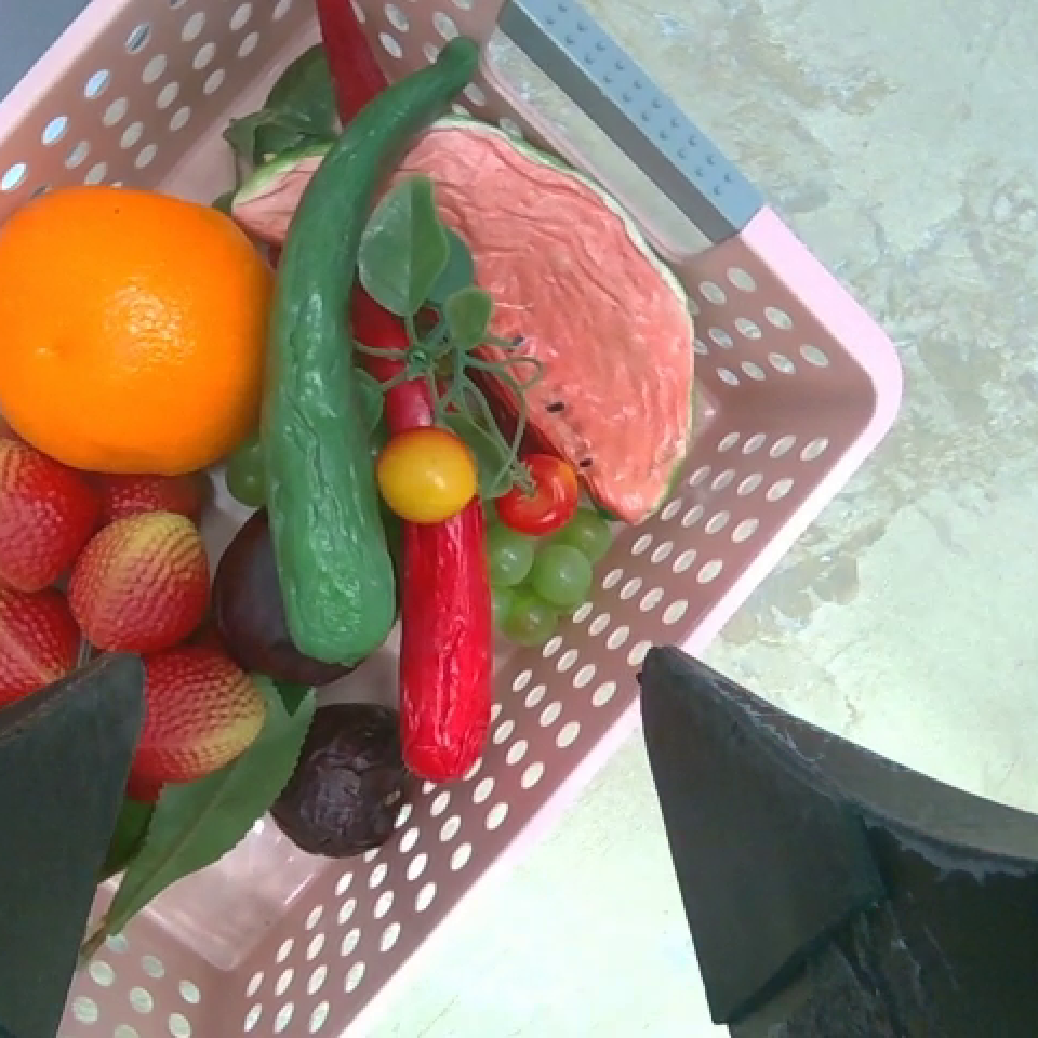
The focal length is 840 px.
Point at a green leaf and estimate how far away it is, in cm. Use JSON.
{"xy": [221, 801], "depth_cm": 22.5}
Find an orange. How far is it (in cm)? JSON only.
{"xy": [120, 325], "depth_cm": 18.6}
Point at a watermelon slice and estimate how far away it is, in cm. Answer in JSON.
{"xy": [567, 303], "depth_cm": 23.6}
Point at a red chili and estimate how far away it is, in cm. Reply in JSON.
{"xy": [444, 628], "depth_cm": 22.4}
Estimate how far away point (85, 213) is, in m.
0.189
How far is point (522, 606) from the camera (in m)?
0.260
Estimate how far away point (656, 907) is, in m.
0.317
